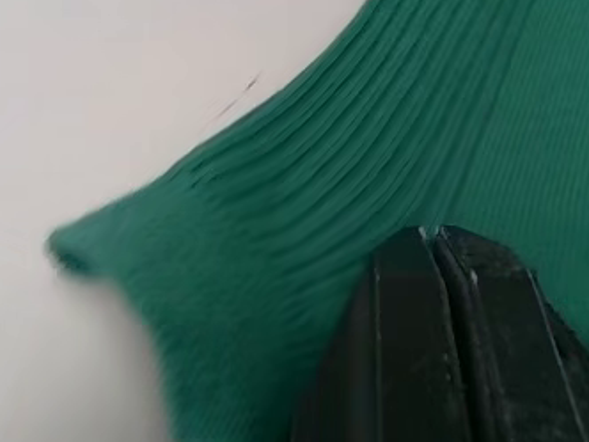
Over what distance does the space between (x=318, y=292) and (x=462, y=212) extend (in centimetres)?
2.5

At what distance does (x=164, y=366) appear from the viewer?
3.07 inches

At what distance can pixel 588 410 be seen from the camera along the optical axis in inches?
2.38

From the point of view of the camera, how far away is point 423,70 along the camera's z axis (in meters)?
0.105

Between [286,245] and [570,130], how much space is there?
2.02 inches

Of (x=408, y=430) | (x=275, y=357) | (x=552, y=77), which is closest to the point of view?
(x=408, y=430)

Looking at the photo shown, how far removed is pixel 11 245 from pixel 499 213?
0.067 m

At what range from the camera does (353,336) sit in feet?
0.230

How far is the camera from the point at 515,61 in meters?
0.113

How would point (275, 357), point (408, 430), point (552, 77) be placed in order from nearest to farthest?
1. point (408, 430)
2. point (275, 357)
3. point (552, 77)

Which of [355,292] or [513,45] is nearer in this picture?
[355,292]

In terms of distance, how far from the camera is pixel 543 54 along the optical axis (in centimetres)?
11.5

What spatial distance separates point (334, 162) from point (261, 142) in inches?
0.41

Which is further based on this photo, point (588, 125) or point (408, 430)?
point (588, 125)

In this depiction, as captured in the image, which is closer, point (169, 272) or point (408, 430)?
point (408, 430)

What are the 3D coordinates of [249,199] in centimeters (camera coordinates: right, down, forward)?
(-0.6, -0.3, 9.2)

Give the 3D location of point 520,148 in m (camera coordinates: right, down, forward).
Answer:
(0.035, -0.011, 0.105)

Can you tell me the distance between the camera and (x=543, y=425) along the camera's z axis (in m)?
0.058

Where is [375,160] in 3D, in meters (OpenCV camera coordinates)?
(0.011, -0.008, 0.096)

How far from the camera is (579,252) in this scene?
96mm

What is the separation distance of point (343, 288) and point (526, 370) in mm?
31

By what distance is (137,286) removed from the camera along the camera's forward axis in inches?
3.23

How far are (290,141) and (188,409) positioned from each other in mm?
39
